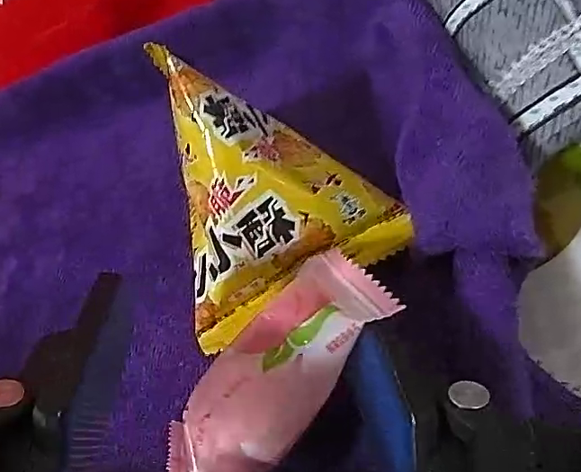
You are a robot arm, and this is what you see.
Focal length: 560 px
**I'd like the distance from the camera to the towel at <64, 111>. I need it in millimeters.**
255

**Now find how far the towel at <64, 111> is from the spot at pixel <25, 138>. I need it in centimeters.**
3.0

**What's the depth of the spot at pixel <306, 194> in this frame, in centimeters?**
15.3

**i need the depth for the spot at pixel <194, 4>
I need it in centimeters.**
23.6

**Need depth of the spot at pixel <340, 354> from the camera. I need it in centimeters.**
10.3

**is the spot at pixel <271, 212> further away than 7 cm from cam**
yes

